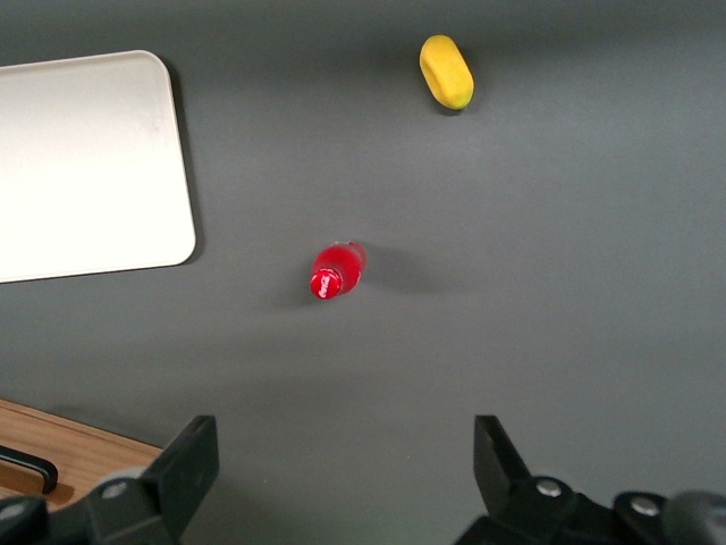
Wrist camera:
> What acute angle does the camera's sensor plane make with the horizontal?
roughly 10°
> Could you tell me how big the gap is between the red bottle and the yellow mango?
roughly 192 mm
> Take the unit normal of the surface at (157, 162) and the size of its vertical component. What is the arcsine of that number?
roughly 88°
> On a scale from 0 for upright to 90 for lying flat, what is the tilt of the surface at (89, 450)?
roughly 1°
